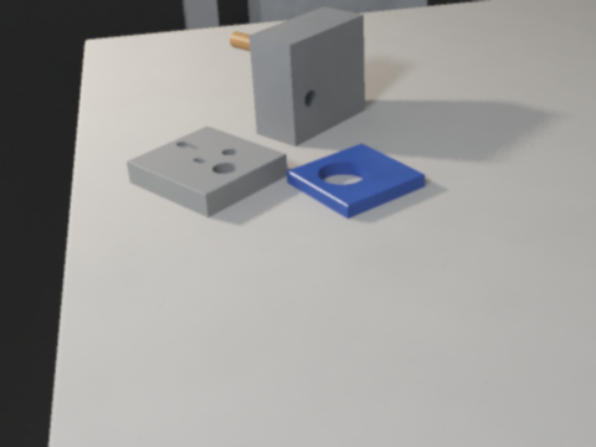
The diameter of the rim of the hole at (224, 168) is 1.6 cm.
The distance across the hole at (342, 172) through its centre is 3.1 cm.
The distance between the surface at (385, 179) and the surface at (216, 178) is 10.3 cm.
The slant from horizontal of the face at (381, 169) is 0°.
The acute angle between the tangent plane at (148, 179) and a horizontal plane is 90°.
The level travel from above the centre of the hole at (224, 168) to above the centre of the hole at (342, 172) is 7.3 cm.
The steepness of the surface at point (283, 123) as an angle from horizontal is 90°.
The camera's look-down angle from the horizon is 30°.
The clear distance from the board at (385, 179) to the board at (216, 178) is 0.7 cm.
